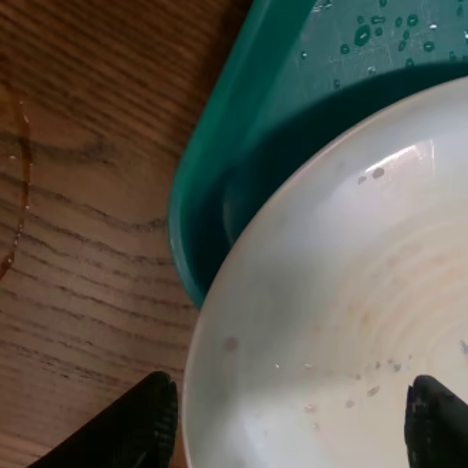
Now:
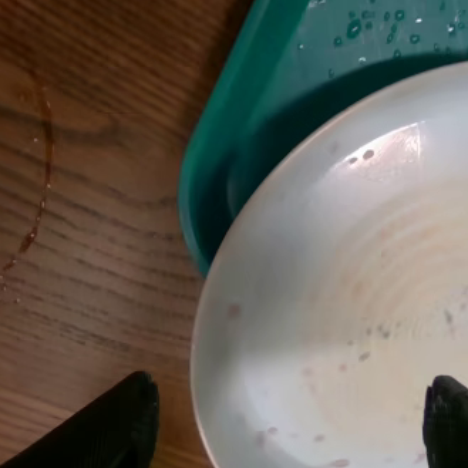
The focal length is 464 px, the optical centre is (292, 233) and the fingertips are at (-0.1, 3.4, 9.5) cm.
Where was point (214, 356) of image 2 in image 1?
[209, 395]
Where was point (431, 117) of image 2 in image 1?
[448, 132]
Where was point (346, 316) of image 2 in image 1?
[353, 348]
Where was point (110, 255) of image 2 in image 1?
[94, 281]
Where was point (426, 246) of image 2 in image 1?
[441, 272]
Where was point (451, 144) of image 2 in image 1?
out of view
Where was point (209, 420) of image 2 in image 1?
[205, 463]
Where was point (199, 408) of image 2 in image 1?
[192, 453]
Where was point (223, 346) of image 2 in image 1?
[220, 383]
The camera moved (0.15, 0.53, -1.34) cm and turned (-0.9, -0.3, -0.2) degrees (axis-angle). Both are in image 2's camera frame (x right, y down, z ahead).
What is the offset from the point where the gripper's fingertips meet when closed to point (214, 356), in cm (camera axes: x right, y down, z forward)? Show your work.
In image 1: (209, 395)
Lens distortion: small
Corrected for the turn = (209, 395) rotated by (0.9, 0.3, 0.2) degrees = (211, 386)
Parallax in y = 386 − 356 = 30 px
Pixels from centre = 386 − 233 = 153 px
Depth = (focal length × move down − pixels from centre × move ahead) ÷ parallax = (464 × 0.53 − 153 × (-1.34)) ÷ 30 = (245.92 − (-205.02)) ÷ 30 = 450.94 ÷ 30 = 15.0 cm
Right of the camera = (x − centre x) × depth ÷ focal length = (214 − 292) × 15.0 ÷ 464 = -2.5 cm
Down from the camera = (y − centre y) × depth ÷ focal length = (356 − 233) × 15.0 ÷ 464 = 4.0 cm
Offset = (right, down, depth) − fingertips = (-2.5, 4.0, 15.0) − (-0.1, 3.4, 9.5) = (-2.4, 0.6, 5.5) cm
Is that point where the fingertips would close? no
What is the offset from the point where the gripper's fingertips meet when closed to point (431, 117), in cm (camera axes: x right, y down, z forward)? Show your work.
In image 1: (448, 132)
Lens distortion: small
Corrected for the turn = (448, 132) rotated by (0.9, 0.3, 0.2) degrees = (452, 125)
Parallax in x = 452 − 431 = 21 px
Pixels from centre = 452 − 292 = 160 px
Depth = (focal length × move right − pixels from centre × move ahead) ÷ parallax = (464 × 0.15 − 160 × (-1.34)) ÷ 21 = (69.6 − (-214.4)) ÷ 21 = 284 ÷ 21 = 13.5 cm
Right of the camera = (x − centre x) × depth ÷ focal length = (431 − 292) × 13.5 ÷ 464 = 4.0 cm
Down from the camera = (y − centre y) × depth ÷ focal length = (117 − 233) × 13.5 ÷ 464 = -3.4 cm
Offset = (right, down, depth) − fingertips = (4.0, -3.4, 13.5) − (-0.1, 3.4, 9.5) = (4.1, -6.8, 4.0) cm
Is that point where the fingertips would close? no
